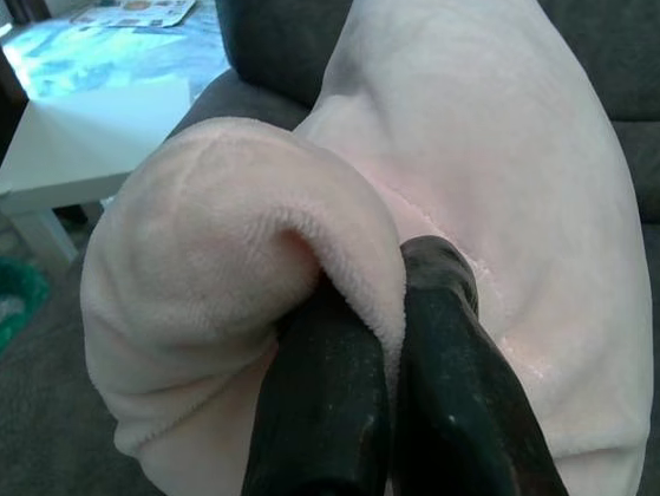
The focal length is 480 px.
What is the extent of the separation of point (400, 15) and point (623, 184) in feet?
0.363

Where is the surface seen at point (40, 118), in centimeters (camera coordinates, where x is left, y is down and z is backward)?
(55.2, -24.8, -91.4)

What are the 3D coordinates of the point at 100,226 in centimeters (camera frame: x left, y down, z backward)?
(3.8, -0.4, -7.9)

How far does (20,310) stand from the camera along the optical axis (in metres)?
0.794

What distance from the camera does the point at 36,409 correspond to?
27.1 cm

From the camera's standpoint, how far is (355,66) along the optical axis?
183 millimetres

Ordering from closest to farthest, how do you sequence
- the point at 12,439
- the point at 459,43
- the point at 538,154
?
the point at 538,154, the point at 459,43, the point at 12,439

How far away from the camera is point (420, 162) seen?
0.124 m

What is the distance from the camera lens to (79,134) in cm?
87.7

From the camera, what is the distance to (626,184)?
15.1 cm

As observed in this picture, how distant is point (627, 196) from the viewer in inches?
5.73

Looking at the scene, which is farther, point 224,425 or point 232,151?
point 224,425

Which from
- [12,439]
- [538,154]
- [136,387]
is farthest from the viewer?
[12,439]

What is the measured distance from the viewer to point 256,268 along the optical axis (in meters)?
0.064

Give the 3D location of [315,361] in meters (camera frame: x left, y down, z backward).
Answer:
(0.002, 0.014, -0.058)

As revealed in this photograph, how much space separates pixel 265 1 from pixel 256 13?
0.050ft

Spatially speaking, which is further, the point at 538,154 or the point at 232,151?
the point at 538,154

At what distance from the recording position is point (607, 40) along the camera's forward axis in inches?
18.69

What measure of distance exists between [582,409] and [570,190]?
59mm

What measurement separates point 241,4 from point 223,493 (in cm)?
51.3

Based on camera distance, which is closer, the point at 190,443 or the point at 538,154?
the point at 190,443

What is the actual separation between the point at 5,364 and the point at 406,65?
0.982ft
